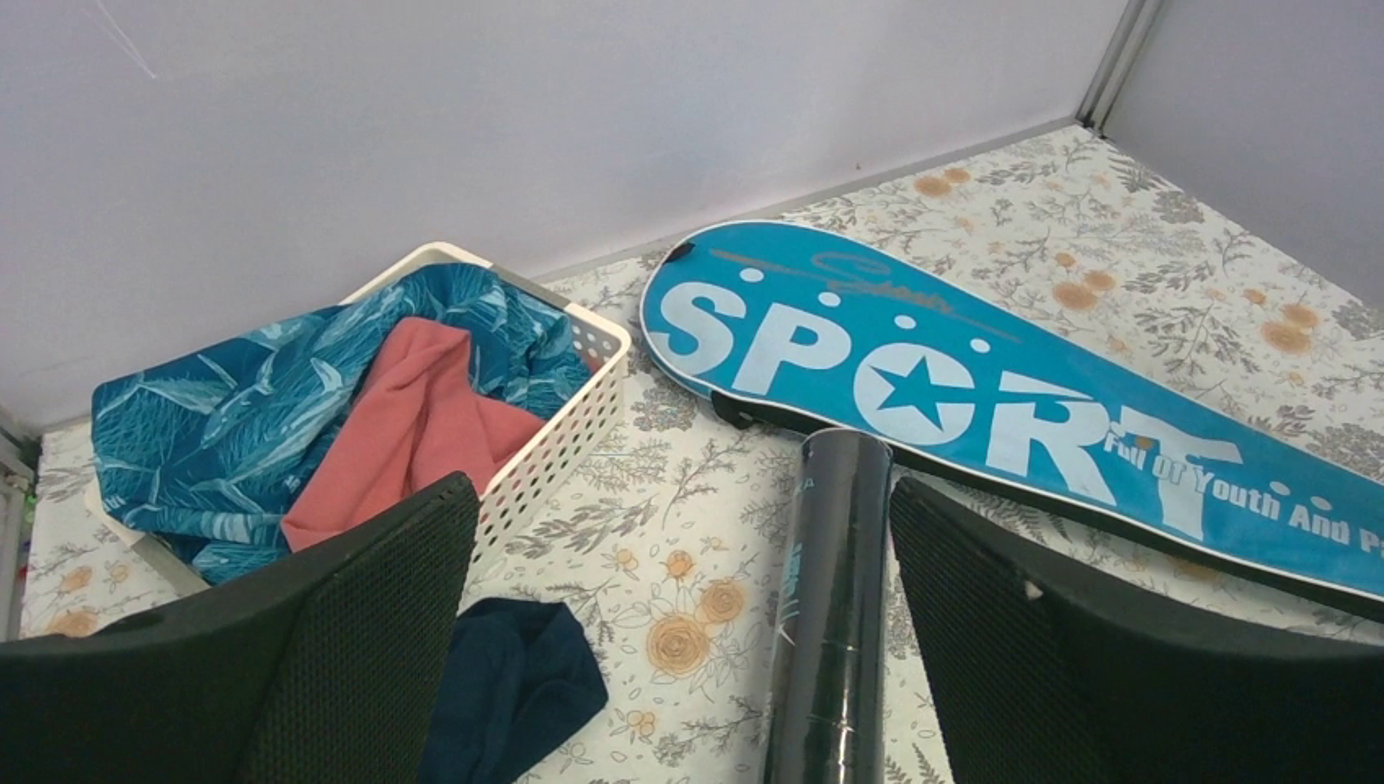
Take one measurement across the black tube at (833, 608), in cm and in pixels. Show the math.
Real size ≈ 5.9 cm
Edges: (779, 604), (881, 612)
Apparent size = √((881 − 779)² + (612 − 604)²) = 102 px
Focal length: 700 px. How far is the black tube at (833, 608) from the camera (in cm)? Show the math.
Distance from the camera = focal length × real size ÷ apparent size = 700 × 5.9 ÷ 102 = 40.5 cm
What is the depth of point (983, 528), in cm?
11.1
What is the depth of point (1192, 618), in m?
0.078
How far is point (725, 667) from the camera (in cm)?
43.7
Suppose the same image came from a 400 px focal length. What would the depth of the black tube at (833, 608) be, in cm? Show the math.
Distance from the camera = focal length × real size ÷ apparent size = 400 × 5.9 ÷ 102 = 23.1 cm
